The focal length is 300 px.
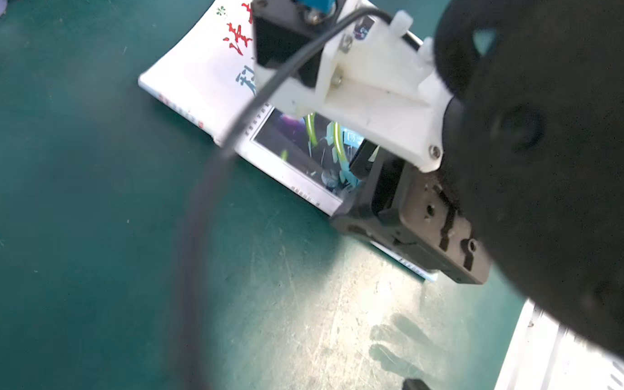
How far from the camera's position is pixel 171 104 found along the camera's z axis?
0.213m

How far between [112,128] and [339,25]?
0.171 m

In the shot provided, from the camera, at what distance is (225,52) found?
23.7cm

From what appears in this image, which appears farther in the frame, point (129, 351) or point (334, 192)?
point (334, 192)

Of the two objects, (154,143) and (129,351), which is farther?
(154,143)

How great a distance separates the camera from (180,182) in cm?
20.9

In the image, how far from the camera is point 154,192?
0.203 m

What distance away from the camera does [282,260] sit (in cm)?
21.5

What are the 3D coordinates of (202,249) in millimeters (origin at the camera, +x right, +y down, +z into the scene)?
(-73, 34, 202)

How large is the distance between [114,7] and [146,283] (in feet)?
0.620

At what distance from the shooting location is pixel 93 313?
178 mm

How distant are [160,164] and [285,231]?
9.6 centimetres

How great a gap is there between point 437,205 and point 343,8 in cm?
9.2

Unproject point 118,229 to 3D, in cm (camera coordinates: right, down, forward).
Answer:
(-12.2, 2.1, 19.2)

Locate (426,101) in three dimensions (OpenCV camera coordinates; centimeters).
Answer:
(4.8, -3.7, 12.9)

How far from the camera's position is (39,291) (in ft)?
0.570

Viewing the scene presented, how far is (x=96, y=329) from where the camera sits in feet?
0.580

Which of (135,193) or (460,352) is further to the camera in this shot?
(460,352)

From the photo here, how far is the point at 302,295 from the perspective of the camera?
21.3cm

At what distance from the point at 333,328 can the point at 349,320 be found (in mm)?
13

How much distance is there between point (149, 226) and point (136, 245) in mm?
13
